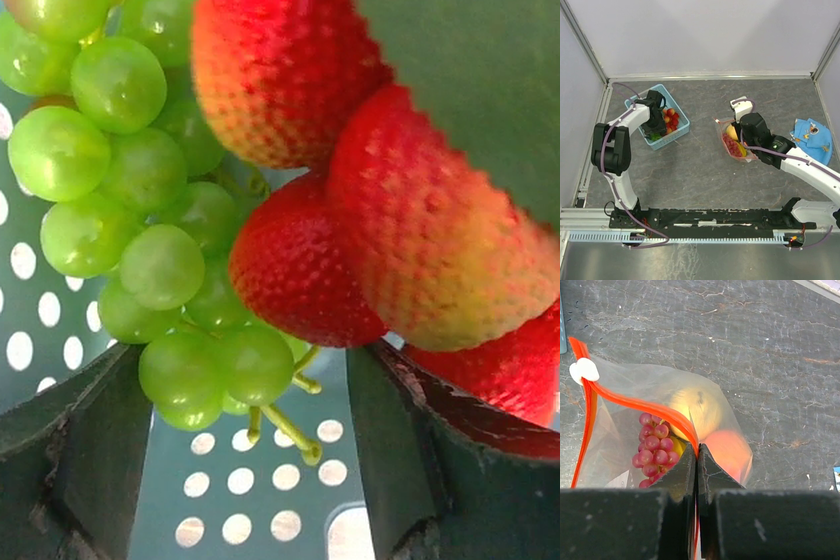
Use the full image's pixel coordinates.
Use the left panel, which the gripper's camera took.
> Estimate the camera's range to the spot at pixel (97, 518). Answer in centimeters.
9.3
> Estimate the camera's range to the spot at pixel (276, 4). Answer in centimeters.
6.5
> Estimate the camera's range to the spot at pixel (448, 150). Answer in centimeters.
7.0
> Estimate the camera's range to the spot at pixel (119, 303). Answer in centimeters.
12.0
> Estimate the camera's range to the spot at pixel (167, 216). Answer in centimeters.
12.3
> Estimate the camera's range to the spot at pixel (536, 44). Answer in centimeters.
6.2
